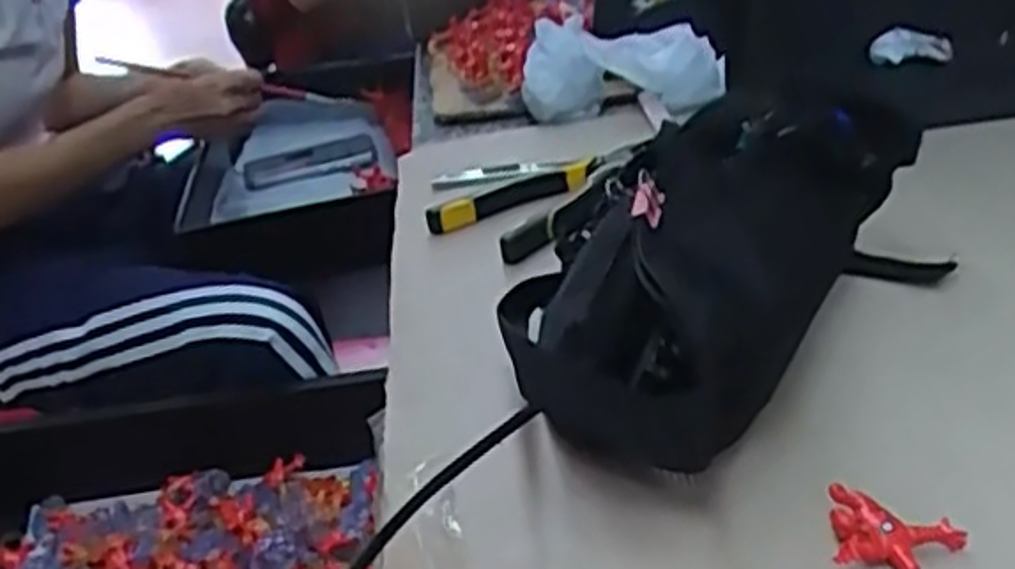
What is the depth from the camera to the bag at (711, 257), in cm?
54.4
